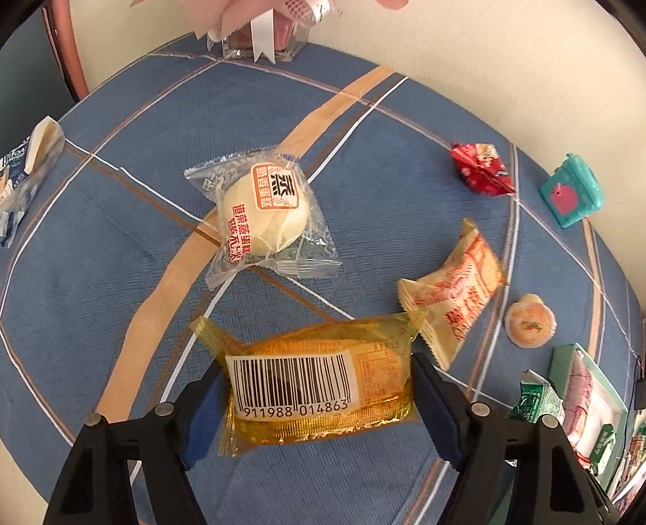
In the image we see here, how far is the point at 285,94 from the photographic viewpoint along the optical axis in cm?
25.3

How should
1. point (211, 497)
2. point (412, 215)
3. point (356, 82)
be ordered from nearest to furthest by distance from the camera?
1. point (211, 497)
2. point (412, 215)
3. point (356, 82)

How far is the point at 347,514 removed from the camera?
0.11m

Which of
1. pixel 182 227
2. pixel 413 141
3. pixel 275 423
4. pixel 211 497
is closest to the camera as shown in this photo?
pixel 275 423

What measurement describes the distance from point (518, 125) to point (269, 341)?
19.38 inches

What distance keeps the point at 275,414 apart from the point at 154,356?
106mm

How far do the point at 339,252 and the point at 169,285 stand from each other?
0.390 ft

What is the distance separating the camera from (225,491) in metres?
0.11

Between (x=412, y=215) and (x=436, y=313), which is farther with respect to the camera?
(x=412, y=215)

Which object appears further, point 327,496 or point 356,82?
point 356,82

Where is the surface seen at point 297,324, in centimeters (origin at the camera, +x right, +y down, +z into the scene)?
(-1.6, 3.8, 16.2)

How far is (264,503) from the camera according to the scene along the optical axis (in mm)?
111

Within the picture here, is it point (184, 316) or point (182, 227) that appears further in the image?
point (182, 227)

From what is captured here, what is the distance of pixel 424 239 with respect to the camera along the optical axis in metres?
0.20

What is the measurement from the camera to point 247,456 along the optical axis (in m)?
0.12

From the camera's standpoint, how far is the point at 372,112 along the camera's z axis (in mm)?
259

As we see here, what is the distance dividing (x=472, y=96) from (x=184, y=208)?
1.473 feet

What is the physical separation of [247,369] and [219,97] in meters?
0.28

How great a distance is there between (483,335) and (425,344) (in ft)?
0.19

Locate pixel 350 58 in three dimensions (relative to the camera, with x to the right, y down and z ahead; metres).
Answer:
(0.043, -0.319, 0.324)

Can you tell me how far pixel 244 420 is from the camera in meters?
0.08

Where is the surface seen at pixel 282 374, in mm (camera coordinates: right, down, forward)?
(-14, 39, 87)

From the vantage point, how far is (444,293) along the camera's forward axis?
0.14 metres
